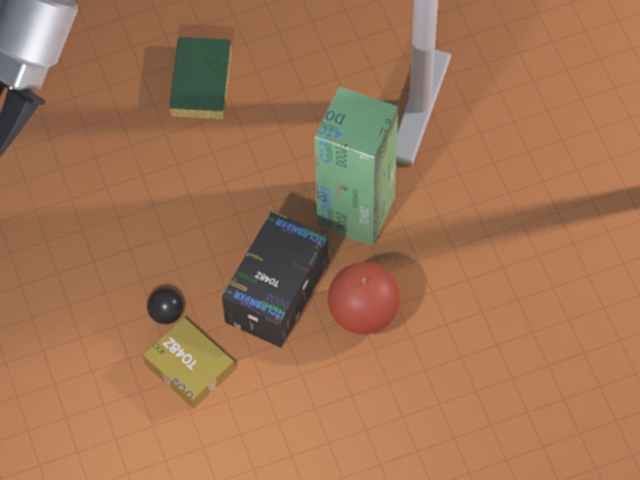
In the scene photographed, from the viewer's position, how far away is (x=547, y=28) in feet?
8.37

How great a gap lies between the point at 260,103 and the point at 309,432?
433mm

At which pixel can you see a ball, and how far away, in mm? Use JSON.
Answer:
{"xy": [165, 306], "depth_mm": 2339}

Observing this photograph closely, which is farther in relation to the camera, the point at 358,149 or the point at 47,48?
the point at 358,149

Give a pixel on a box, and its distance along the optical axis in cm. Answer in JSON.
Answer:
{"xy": [188, 362], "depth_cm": 232.1}

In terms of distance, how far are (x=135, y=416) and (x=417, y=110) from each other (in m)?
0.51

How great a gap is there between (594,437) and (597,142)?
38.0cm

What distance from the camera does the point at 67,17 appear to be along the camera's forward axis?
6.710ft

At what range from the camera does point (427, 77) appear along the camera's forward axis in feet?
7.92

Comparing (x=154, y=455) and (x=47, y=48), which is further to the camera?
(x=154, y=455)

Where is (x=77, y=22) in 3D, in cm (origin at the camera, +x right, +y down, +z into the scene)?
(-30.1, -27.0, 256.5)

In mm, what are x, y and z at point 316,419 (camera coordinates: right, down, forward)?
(-4, 201, 2316)

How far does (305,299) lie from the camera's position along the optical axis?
7.776 feet

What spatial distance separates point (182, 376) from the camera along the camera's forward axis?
2.31 metres

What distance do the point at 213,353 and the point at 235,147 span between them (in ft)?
0.93

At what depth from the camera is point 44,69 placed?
2.07 meters

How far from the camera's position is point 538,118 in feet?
8.18

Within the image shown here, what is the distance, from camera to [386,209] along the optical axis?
2418mm
